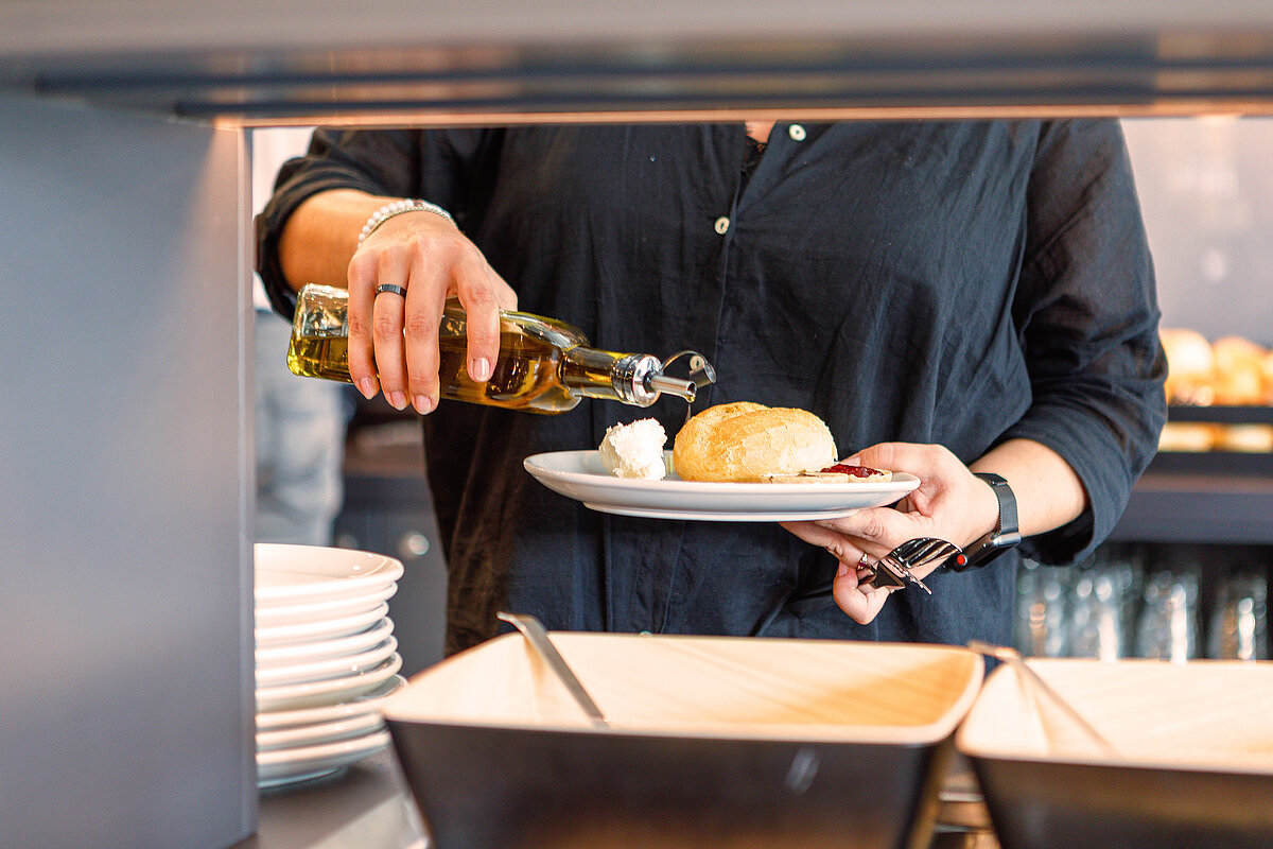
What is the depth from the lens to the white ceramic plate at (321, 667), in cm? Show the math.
Edges: (258, 685), (396, 649)
Physical size across the view ≈ 8.6 cm
Size in pixels = √((396 - 258)² + (685 - 649)²) = 143 px
Focal length ≈ 1080 px
Distance = focal length × physical size / size in pixels = 1080 × 8.6 / 143 = 65.0 cm
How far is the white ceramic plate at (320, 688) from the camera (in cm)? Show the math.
Edges: (256, 707), (400, 668)
Physical size across the view ≈ 9.0 cm
Size in pixels = √((400 - 256)² + (707 - 668)²) = 149 px
Distance = focal length × physical size / size in pixels = 1080 × 9.0 / 149 = 65.2 cm
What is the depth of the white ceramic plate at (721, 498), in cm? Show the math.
Edges: (525, 459), (918, 489)
Physical size across the view ≈ 26.3 cm
Size in pixels = √((918 - 525)² + (489 - 459)²) = 394 px
Distance = focal length × physical size / size in pixels = 1080 × 26.3 / 394 = 72.1 cm
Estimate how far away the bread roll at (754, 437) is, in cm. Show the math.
Edges: (674, 443), (834, 443)
Physical size across the view ≈ 14.1 cm
Size in pixels = 834 - 674 = 160 px
Distance = focal length × physical size / size in pixels = 1080 × 14.1 / 160 = 95.2 cm
